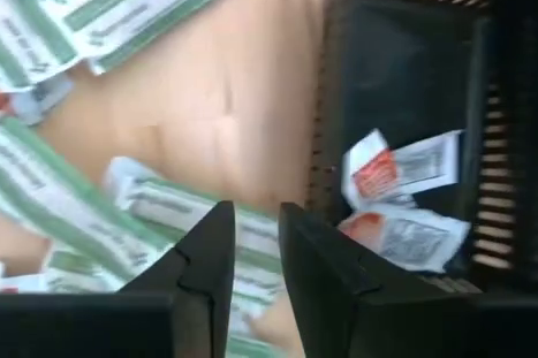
Say how far the tool tip is from the white packet seen at (417, 237). Reply in plain English.
The white packet seen at (417, 237) is 9 cm away.
